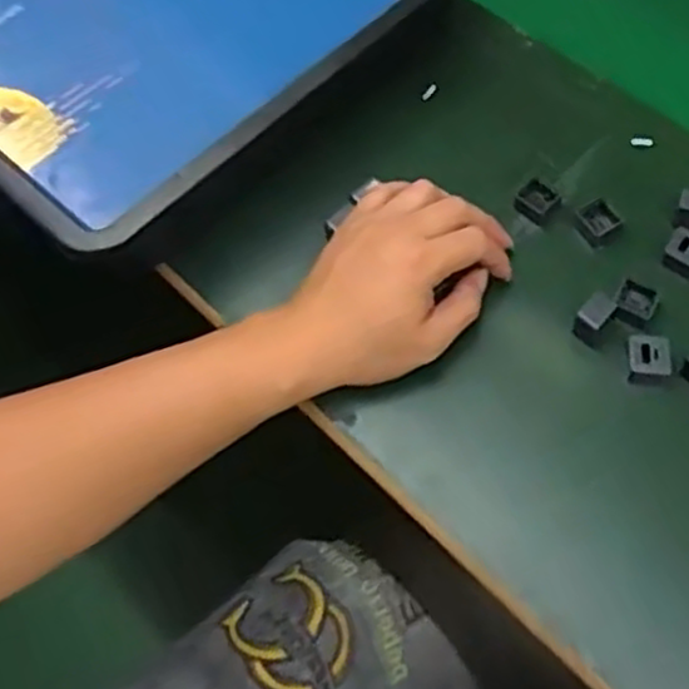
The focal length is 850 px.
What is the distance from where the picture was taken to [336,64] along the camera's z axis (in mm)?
556

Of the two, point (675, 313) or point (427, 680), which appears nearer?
point (675, 313)

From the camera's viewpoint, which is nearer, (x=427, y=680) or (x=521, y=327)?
(x=521, y=327)

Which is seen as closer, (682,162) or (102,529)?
(102,529)

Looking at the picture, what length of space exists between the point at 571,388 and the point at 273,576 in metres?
0.245

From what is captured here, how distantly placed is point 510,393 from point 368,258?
12.4 cm

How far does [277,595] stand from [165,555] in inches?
16.01

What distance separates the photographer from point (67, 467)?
0.484 meters

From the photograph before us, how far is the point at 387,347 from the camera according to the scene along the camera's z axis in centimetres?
50.1

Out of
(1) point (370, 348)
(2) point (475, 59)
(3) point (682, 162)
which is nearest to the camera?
(1) point (370, 348)

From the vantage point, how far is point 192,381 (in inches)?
19.43

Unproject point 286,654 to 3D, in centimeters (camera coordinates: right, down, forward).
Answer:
(-3.0, 18.3, 59.0)

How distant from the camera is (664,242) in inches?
21.46

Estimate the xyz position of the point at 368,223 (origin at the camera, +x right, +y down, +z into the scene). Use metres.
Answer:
(0.016, -0.076, 0.520)

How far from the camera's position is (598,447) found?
518 mm

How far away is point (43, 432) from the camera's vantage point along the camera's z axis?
480mm

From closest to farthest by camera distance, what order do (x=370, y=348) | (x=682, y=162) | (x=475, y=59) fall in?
(x=370, y=348), (x=682, y=162), (x=475, y=59)

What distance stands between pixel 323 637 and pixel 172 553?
43.8 centimetres

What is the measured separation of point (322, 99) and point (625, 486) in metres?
0.353

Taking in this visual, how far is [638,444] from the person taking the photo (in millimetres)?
510

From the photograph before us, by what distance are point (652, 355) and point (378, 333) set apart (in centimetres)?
16.7

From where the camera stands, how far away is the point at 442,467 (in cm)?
52.9

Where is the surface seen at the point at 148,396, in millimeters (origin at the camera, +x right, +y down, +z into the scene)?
(-101, 22, 491)
